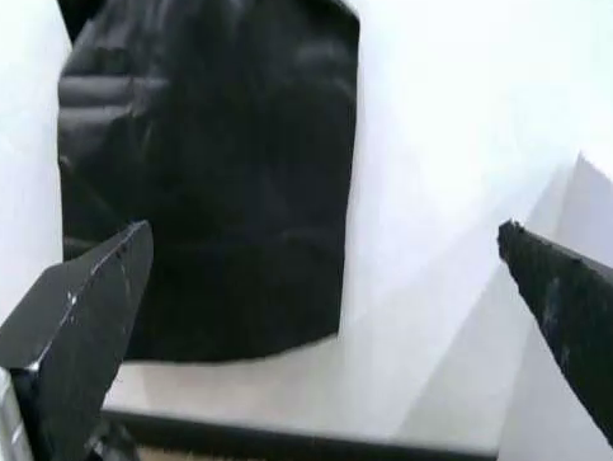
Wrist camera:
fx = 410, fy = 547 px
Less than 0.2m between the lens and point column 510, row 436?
No
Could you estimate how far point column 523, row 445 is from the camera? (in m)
About 0.514m
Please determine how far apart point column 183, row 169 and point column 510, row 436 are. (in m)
About 0.476m
